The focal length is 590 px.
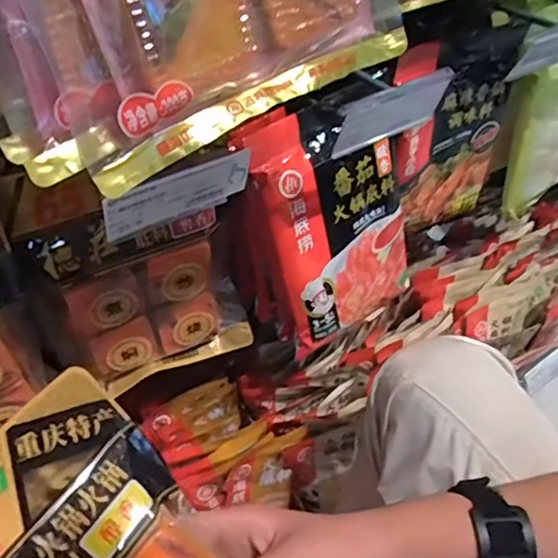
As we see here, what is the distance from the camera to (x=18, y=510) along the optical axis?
0.291m

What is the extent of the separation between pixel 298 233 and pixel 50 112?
0.833 ft

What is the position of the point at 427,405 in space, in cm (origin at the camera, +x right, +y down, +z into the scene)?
(11.6, 9.9, 45.8)

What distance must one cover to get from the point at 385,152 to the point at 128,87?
0.303 meters

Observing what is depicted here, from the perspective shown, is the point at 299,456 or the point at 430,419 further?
the point at 299,456

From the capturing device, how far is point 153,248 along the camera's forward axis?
1.548 feet

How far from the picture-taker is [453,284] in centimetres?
79.6

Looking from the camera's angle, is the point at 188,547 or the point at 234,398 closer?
the point at 188,547

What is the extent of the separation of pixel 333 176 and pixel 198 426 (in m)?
0.333

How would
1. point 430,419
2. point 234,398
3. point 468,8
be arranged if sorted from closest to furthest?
point 430,419, point 468,8, point 234,398

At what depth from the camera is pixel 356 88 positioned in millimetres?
437

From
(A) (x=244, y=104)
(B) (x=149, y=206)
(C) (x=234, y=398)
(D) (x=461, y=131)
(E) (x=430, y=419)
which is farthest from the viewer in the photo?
(C) (x=234, y=398)

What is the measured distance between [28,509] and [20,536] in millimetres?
13

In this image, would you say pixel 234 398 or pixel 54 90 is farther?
pixel 234 398

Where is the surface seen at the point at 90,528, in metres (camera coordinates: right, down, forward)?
(-0.096, 0.127, 0.297)

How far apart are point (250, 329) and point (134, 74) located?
1.210ft

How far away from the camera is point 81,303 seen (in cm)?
46.9

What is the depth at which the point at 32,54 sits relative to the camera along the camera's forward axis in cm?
27.2

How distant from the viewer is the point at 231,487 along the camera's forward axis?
2.068ft

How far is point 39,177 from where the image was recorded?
28.9 cm

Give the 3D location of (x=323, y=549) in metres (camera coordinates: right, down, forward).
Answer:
(0.024, 0.147, 0.317)

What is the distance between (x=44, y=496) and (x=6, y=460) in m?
0.027

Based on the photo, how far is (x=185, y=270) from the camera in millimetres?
495
